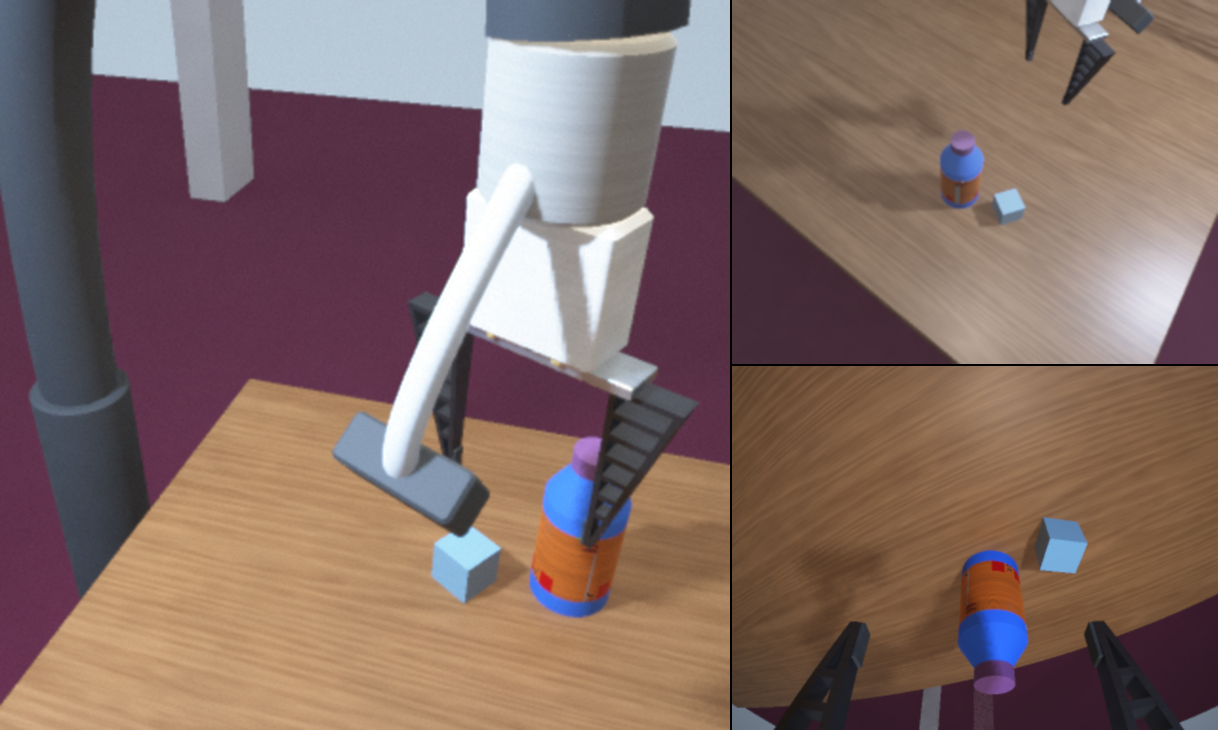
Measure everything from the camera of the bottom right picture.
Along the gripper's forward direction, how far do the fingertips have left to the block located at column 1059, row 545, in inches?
approximately 5.2 in
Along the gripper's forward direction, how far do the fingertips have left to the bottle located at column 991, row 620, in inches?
approximately 3.2 in
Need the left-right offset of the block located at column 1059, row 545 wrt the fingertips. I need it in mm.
right: 66 mm
